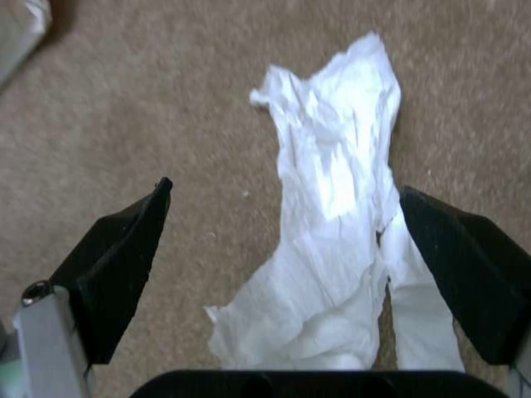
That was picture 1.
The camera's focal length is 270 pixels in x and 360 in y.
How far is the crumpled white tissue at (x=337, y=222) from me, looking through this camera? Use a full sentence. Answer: The crumpled white tissue at (x=337, y=222) has a depth from the camera of 6.0 in.
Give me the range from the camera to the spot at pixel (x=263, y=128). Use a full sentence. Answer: The camera sees the spot at pixel (x=263, y=128) at a depth of 8.0 in.
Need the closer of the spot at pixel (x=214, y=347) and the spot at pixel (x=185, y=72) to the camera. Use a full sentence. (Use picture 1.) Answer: The nearer to the camera, of the spot at pixel (x=214, y=347) and the spot at pixel (x=185, y=72), is the spot at pixel (x=214, y=347).
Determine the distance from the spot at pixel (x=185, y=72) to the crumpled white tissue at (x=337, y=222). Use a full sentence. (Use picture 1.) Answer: The direct distance between the spot at pixel (x=185, y=72) and the crumpled white tissue at (x=337, y=222) works out to 6.3 in.
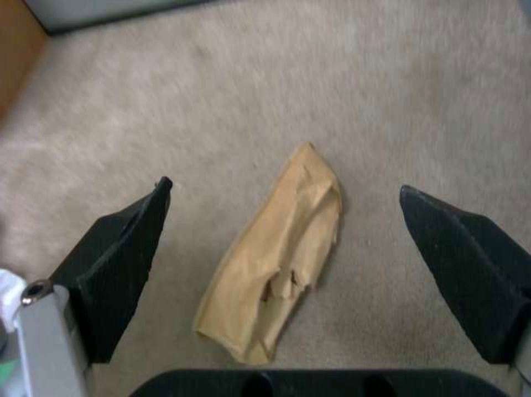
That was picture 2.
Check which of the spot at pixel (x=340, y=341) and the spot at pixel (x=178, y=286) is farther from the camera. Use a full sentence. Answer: Between the spot at pixel (x=340, y=341) and the spot at pixel (x=178, y=286), the more distant from the lens is the spot at pixel (x=178, y=286).
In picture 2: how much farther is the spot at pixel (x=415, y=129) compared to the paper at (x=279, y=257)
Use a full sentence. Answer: Behind the paper at (x=279, y=257), at a greater camera distance, sits the spot at pixel (x=415, y=129), by 3.4 in.
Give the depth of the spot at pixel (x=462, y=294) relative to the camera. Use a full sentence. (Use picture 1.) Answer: Measured from the camera, the spot at pixel (x=462, y=294) is 3.4 in away.
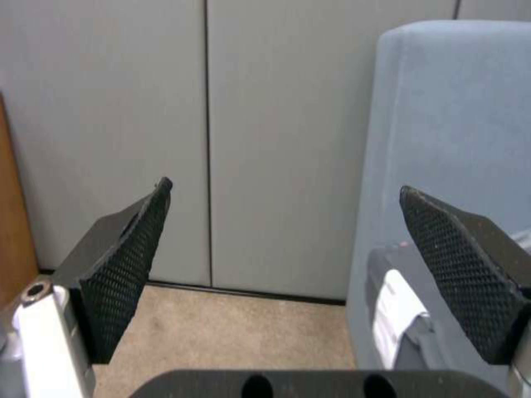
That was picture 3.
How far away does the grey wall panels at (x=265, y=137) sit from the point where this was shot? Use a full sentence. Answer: The grey wall panels at (x=265, y=137) appear at a camera distance of 27.4 in.
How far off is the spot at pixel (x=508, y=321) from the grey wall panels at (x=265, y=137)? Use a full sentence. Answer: The estimated distance from the spot at pixel (x=508, y=321) to the grey wall panels at (x=265, y=137) is 25.4 in.
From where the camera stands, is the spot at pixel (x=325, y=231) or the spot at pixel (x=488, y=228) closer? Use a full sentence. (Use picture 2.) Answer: Looking at the spot at pixel (x=325, y=231) and the spot at pixel (x=488, y=228), what sits nearer the lens is the spot at pixel (x=488, y=228).
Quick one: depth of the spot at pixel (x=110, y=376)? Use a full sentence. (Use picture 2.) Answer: Relative to the camera, the spot at pixel (x=110, y=376) sits at a depth of 11.3 in.
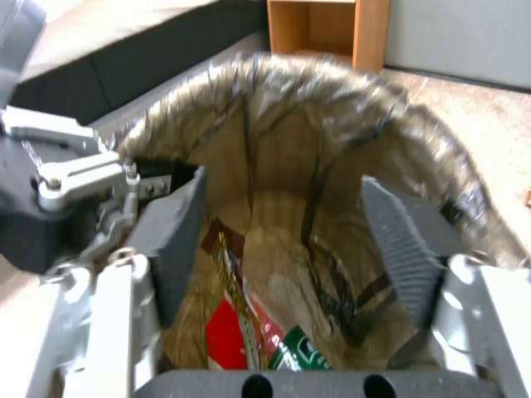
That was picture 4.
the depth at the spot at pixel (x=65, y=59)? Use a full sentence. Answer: From where the picture was taken, the spot at pixel (x=65, y=59) is about 26.2 in away.
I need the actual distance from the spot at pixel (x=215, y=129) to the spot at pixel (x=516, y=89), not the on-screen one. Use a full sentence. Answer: The spot at pixel (x=516, y=89) lies at a distance from the spot at pixel (x=215, y=129) of about 47.9 in.
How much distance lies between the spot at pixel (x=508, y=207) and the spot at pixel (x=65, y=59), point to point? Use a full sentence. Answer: distance from the spot at pixel (x=508, y=207) to the spot at pixel (x=65, y=59) is roughly 43.5 in
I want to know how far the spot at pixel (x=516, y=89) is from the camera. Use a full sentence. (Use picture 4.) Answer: The depth of the spot at pixel (x=516, y=89) is 36.9 in.
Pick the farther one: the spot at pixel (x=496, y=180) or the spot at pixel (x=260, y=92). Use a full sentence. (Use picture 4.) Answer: Checking the spot at pixel (x=496, y=180) against the spot at pixel (x=260, y=92), the farther from the camera turns out to be the spot at pixel (x=496, y=180).
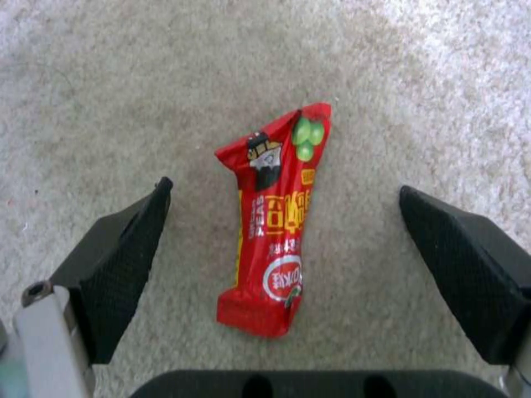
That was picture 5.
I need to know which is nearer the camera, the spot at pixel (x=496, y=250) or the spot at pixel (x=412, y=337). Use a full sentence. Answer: Of the spot at pixel (x=412, y=337) and the spot at pixel (x=496, y=250), the one nearer the lens is the spot at pixel (x=496, y=250).
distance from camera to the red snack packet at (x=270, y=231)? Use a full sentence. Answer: The camera sees the red snack packet at (x=270, y=231) at a depth of 4.2 in.
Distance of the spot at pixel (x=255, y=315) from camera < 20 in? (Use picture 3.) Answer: Nope.
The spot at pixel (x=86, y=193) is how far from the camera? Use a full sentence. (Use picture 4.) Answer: The distance between the lens and the spot at pixel (x=86, y=193) is 5.6 in.
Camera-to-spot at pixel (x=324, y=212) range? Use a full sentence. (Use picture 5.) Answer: The photo places the spot at pixel (x=324, y=212) at a depth of 4.8 in.
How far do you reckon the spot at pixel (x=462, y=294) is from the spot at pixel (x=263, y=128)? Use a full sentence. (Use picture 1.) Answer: A string stretched from the spot at pixel (x=462, y=294) to the spot at pixel (x=263, y=128) would measure 5.8 in.
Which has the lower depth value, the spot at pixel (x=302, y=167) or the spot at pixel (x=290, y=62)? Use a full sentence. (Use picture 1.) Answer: In the depth comparison of the spot at pixel (x=302, y=167) and the spot at pixel (x=290, y=62), the closer one is the spot at pixel (x=302, y=167).
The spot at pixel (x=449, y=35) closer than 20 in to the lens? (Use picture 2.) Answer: Yep.
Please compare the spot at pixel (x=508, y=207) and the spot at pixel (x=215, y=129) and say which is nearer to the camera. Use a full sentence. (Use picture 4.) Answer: Depth-wise, of the spot at pixel (x=508, y=207) and the spot at pixel (x=215, y=129), the nearer is the spot at pixel (x=215, y=129).
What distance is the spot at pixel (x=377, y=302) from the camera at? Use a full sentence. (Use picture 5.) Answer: From the lens, the spot at pixel (x=377, y=302) is about 4.4 in away.
